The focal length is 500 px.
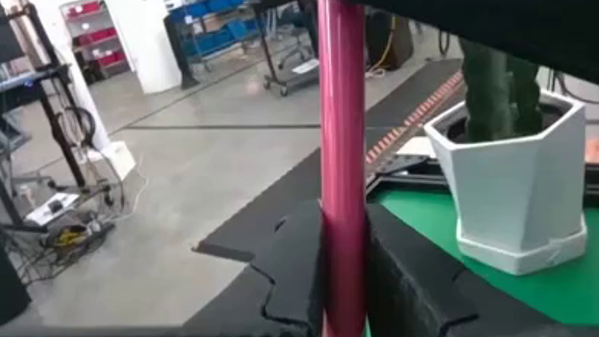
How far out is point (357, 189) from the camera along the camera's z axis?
9.5 cm

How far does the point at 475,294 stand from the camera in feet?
0.218

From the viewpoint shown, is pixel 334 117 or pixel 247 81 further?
pixel 247 81

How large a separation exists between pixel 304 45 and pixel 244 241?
3367 mm

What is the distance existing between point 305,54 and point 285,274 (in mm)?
5413

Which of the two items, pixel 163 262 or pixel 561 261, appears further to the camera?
pixel 163 262

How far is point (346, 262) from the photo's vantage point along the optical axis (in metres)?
0.094

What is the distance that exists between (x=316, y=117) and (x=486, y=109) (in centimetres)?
358.4

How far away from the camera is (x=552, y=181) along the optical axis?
0.449 metres

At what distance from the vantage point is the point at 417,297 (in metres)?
0.068

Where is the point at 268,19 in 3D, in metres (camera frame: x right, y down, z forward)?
(-0.320, -1.559, 5.086)

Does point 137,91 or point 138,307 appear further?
point 137,91

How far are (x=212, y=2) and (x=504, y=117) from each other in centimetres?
592.5

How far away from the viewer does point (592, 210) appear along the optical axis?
1.806 feet

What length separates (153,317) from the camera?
6.962ft

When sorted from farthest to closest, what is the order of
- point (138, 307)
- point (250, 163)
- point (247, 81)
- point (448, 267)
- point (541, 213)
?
1. point (247, 81)
2. point (250, 163)
3. point (138, 307)
4. point (541, 213)
5. point (448, 267)

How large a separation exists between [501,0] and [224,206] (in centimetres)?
290.3

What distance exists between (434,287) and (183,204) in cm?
316.2

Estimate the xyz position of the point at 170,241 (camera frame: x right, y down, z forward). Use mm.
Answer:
(-699, 392, 2718)

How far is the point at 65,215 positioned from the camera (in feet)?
10.593

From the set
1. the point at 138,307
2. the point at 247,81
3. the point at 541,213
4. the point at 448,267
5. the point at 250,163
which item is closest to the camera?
the point at 448,267

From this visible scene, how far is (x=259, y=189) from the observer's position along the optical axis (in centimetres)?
303.5

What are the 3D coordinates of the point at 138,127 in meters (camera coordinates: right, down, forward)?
(-1.680, -0.427, 5.150)
